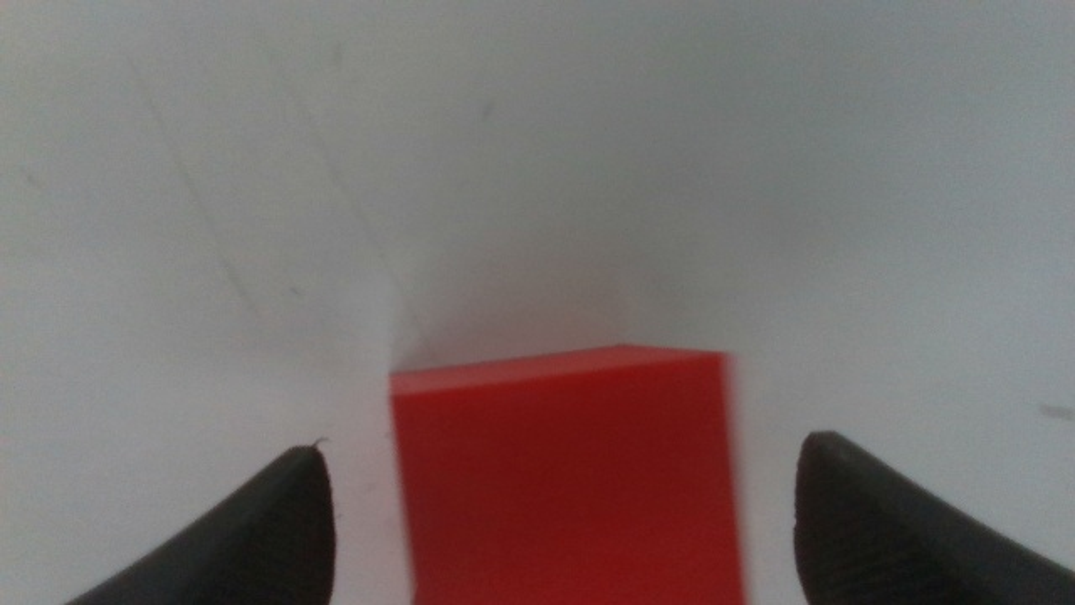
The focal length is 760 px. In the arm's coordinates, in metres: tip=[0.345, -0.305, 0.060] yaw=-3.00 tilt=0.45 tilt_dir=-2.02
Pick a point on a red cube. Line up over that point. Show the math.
Red cube: pixel (571, 479)
Going straight down, the gripper lands at: (562, 501)
Gap right in the picture ≈ 0.001 m
Gap up in the picture ≈ 0.004 m
Picture right, in the arm's axes = (cos(yaw), sin(yaw)) = (cos(-3.00), sin(-3.00)) = (-0.990, -0.141)
Picture up, in the arm's axes = (-sin(yaw), cos(yaw)) = (0.141, -0.990)
Move = gap right × picture right + gap up × picture up = 0.001 × (-0.990, -0.141) + 0.004 × (0.141, -0.990) = (0.000, -0.004) m
Goal = tip + move = (0.345, -0.305) + (0.000, -0.004) = (0.345, -0.309) m
Length of the move = √(0.000² + (-0.004)²) = 0.004 m
Already lined up (within 0.02 m)? 0.004 < 0.02, so yes
